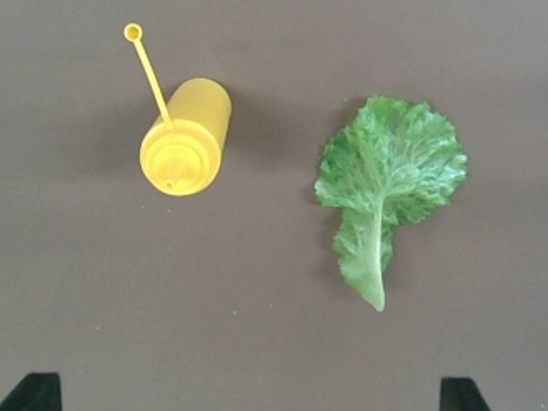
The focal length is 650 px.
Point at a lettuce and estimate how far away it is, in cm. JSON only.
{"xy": [392, 163], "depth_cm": 51.2}
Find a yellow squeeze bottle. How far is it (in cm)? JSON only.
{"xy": [182, 147], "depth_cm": 36.5}
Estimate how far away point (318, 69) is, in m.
0.509
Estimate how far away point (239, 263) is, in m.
0.555
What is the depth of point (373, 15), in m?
0.499
